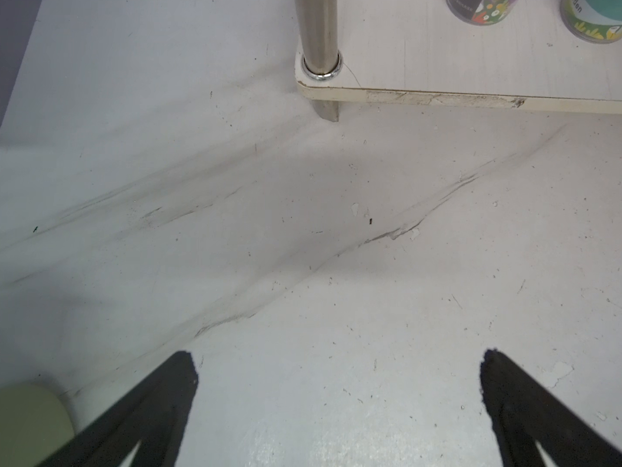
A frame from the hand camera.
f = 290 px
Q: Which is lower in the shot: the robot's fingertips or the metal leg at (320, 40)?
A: the robot's fingertips
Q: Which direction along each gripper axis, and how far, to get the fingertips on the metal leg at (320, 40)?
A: 13 mm to the left / 90 mm up / 147 mm forward
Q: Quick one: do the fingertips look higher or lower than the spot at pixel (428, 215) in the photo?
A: lower
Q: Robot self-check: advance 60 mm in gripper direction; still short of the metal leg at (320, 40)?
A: yes
